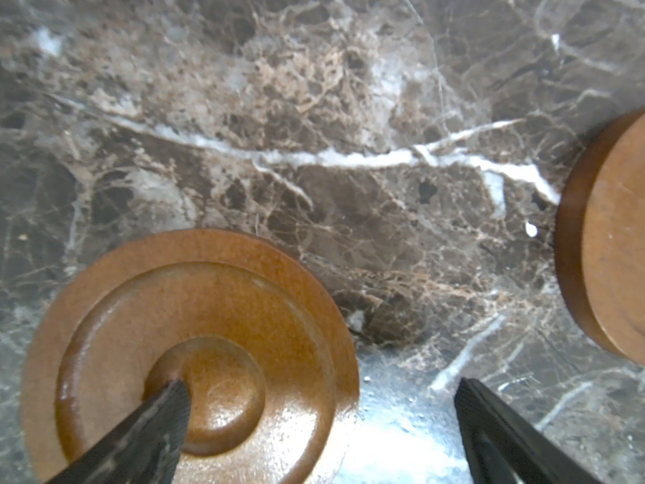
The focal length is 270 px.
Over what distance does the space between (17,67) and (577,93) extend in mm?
207

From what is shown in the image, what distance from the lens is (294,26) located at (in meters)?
0.097

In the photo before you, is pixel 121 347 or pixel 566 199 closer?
pixel 121 347

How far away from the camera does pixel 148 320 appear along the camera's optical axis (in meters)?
0.090

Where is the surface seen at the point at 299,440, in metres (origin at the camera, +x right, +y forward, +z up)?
(-0.008, 0.098, -0.068)

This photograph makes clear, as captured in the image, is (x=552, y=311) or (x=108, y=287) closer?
(x=108, y=287)

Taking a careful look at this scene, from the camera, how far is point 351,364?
97 millimetres

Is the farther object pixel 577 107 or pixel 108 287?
pixel 577 107

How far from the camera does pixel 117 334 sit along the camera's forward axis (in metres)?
0.089

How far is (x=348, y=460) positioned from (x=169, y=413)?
0.072m

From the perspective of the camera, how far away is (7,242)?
0.090m

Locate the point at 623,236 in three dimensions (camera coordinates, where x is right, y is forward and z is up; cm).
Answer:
(12.3, 11.1, 0.2)

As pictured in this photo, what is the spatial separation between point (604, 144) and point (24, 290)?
22.3cm

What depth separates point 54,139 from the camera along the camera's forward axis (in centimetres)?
9.0

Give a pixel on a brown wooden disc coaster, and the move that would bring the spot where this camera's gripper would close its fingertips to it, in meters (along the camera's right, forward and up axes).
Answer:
(115,318), offset (-0.068, -0.007, 0.027)

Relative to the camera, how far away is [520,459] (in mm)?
66

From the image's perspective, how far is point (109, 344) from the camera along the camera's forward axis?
0.089m

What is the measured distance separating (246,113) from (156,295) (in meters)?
0.066
